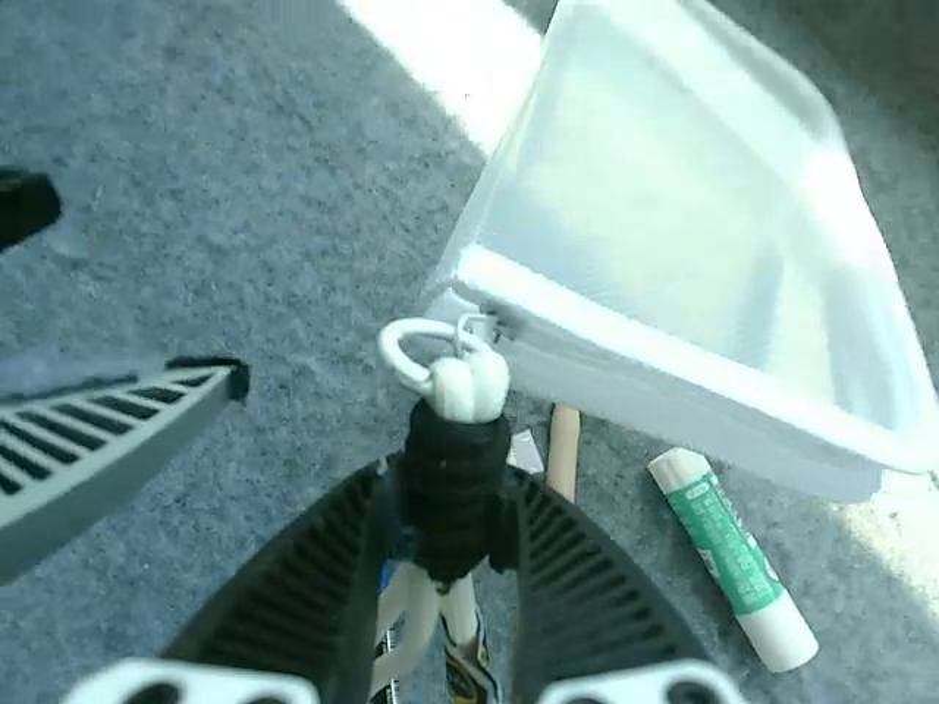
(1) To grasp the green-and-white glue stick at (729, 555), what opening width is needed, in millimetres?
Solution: About 19 mm
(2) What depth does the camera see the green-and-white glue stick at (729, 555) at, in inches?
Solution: About 9.0 in
